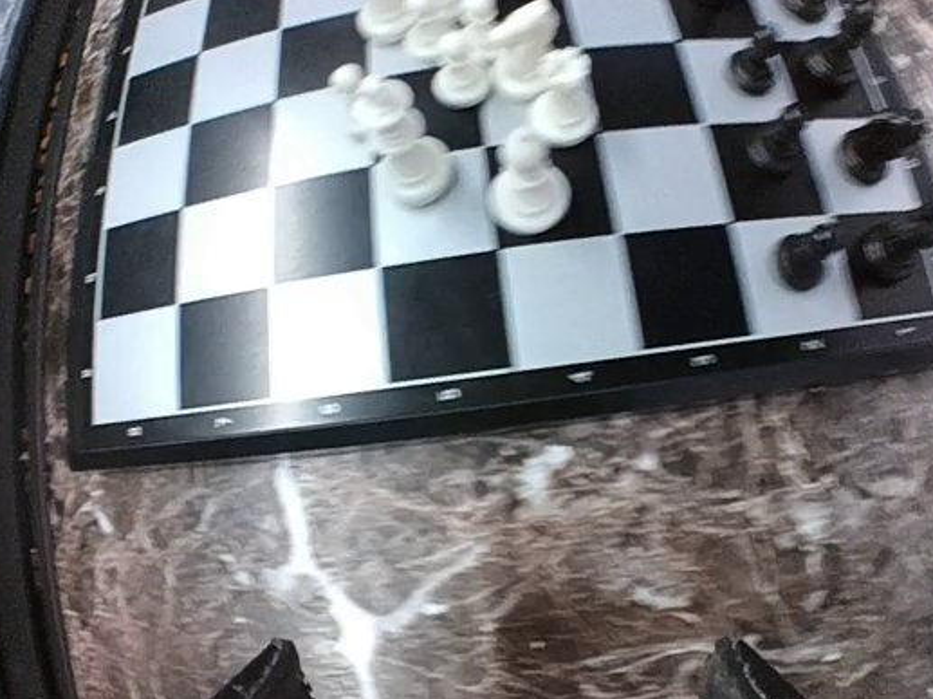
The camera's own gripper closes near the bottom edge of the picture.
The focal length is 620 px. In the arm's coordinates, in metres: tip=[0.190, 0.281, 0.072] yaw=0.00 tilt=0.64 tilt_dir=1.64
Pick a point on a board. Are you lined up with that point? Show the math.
Board: at (264, 306)
Where the gripper would land if lowered vertically: (520, 601)
Gap right in the picture ≈ -0.069 m
Gap up in the picture ≈ 0.080 m
Picture right, in the arm's axes = (cos(yaw), sin(yaw)) = (cos(0.00), sin(0.00)) = (1.000, 0.000)
Picture up, in the arm's axes = (-sin(yaw), cos(yaw)) = (0.000, 1.000)
Move = gap right × picture right + gap up × picture up = -0.069 × (1.000, 0.000) + 0.080 × (0.000, 1.000) = (-0.069, 0.080) m
New position = tip + move = (0.190, 0.281) + (-0.069, 0.080) = (0.121, 0.361) m
Length of the move = √((-0.069)² + 0.080²) = 0.106 m
Lined up (within 0.02 m)? 0.106 ≥ 0.02, so no
